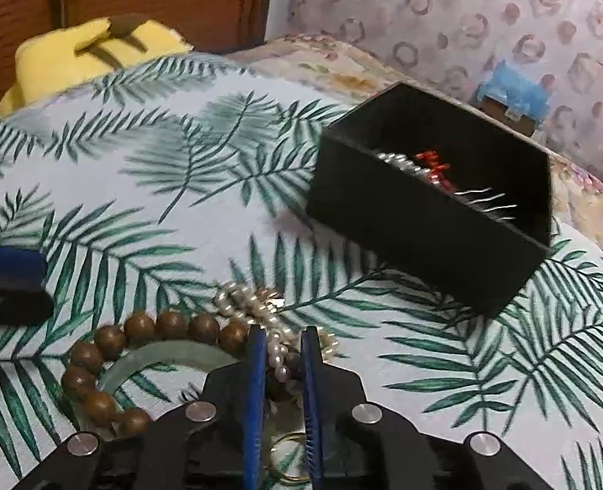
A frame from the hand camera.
Operator: I'd like to know which is nearer the camera: the point at x=48, y=101 or the point at x=541, y=350. Return JSON.
Robot: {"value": "point at x=541, y=350"}
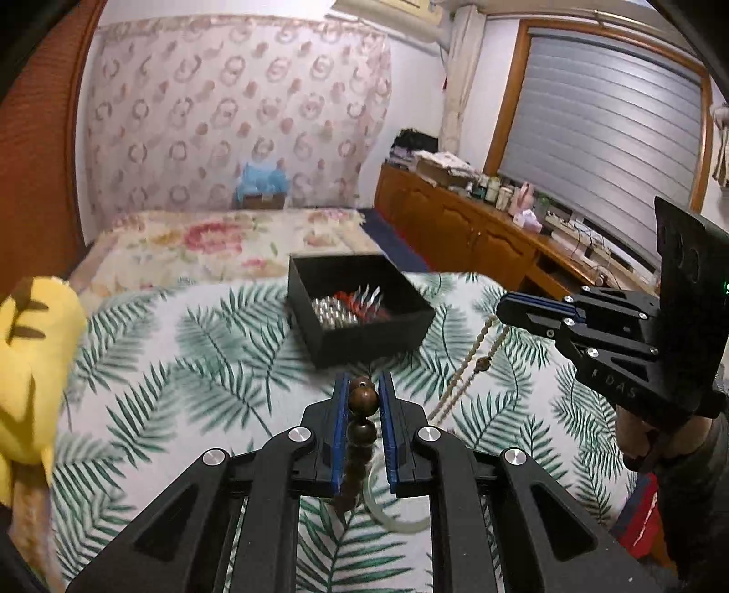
Operator: I'd like to know which is nearer the camera: the point at x=444, y=168 or the point at x=300, y=167. Return JSON.
Robot: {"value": "point at x=444, y=168"}
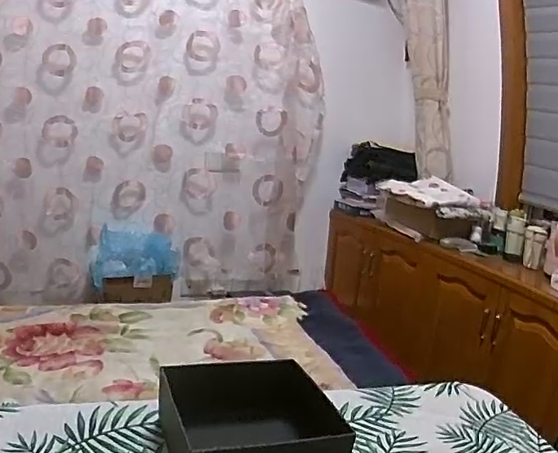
Operator: I'd like to know which is nearer the camera: the point at x=480, y=350 or the point at x=463, y=131. Return JSON.
Robot: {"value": "point at x=480, y=350"}
